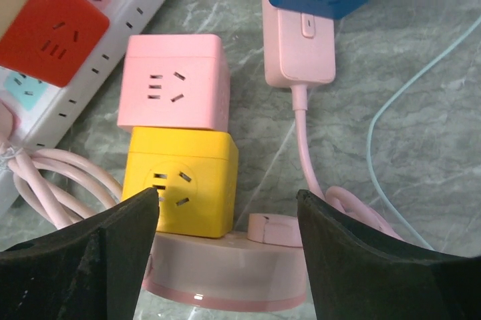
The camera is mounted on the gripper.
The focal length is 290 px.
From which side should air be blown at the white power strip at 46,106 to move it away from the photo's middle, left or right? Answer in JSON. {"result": "right"}
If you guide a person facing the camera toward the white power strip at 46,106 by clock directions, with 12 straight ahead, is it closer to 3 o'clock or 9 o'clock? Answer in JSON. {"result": "3 o'clock"}
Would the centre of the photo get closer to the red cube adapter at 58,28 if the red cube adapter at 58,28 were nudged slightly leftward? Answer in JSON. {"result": "no"}
